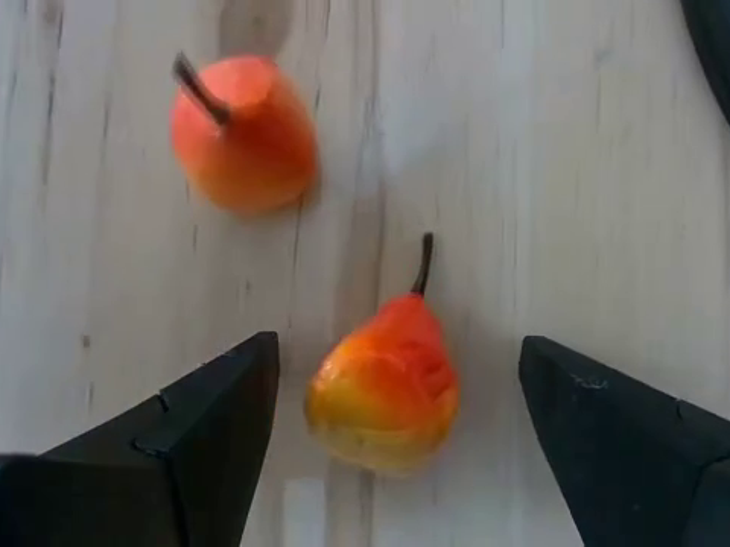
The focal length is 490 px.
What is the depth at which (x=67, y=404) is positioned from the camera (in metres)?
0.112

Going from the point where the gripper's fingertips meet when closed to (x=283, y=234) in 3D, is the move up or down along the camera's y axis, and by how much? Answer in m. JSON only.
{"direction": "up", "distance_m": 0.029}

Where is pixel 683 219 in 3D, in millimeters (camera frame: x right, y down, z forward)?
(73, -12, 113)

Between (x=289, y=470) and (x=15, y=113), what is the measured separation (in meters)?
0.107

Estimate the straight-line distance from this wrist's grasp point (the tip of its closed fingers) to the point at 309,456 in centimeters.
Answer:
3.0

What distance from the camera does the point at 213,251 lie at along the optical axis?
11.4 cm

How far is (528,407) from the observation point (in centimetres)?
10.3

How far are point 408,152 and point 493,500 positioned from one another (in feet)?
0.266

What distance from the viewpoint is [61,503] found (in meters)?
0.040

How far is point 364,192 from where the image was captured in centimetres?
11.4

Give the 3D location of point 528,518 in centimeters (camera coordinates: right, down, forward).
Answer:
(3.6, 5.5, 10.9)

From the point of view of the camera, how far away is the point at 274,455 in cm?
11.0

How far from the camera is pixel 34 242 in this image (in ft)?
0.375

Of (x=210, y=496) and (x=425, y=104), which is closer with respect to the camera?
(x=210, y=496)

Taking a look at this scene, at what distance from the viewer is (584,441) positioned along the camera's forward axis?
0.082m

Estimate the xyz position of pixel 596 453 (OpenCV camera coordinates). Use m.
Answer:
(0.037, 0.029, 0.079)

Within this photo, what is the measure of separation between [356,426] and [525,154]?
7.3 cm

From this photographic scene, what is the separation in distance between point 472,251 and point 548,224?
19 mm

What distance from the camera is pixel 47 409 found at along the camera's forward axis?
0.111 m

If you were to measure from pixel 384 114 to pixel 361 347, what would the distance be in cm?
5.7

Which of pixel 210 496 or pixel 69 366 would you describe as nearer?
pixel 210 496

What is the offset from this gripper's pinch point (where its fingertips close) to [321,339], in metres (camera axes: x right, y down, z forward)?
(-0.018, -0.005, 0.003)

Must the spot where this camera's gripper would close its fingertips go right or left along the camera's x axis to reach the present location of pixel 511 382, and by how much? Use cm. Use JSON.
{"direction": "right", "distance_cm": 2.5}
